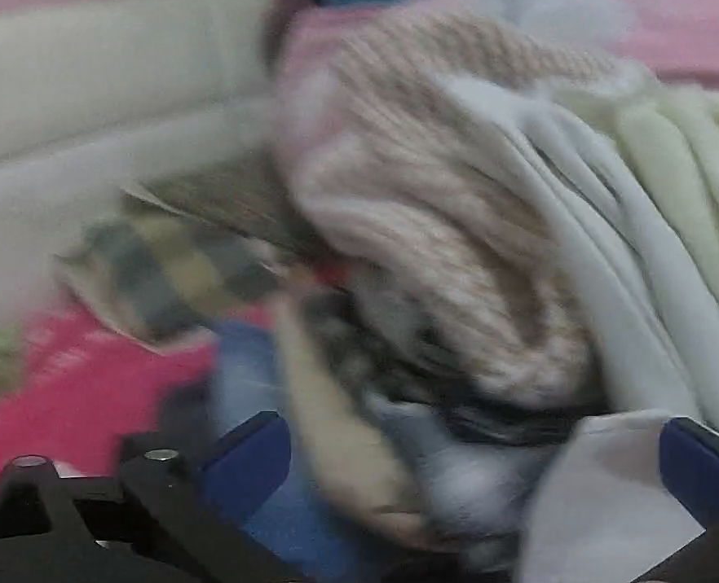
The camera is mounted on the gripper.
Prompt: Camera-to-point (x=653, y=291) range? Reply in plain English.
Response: I'd say 24.3 cm.

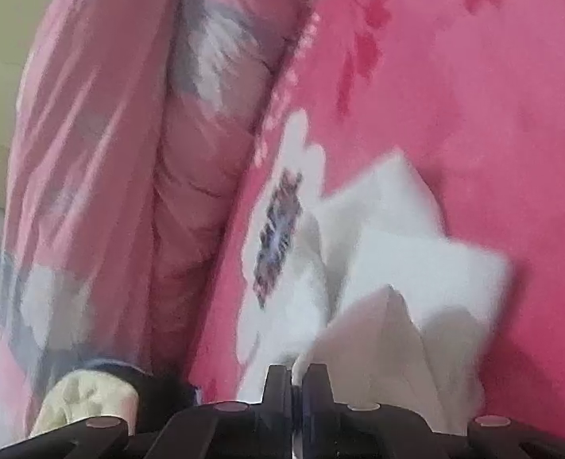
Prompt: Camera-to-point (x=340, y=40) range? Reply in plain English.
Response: I'd say 58.0 cm.

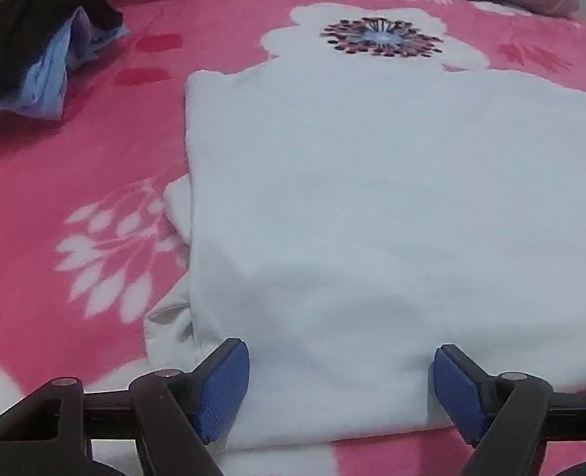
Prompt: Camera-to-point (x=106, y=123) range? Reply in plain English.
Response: I'd say 28.5 cm.

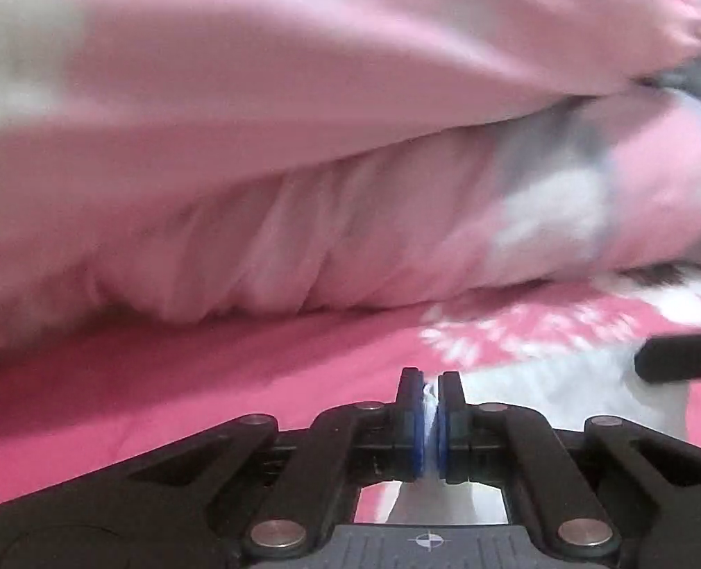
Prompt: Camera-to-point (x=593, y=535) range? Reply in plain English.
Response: I'd say 5.9 cm.

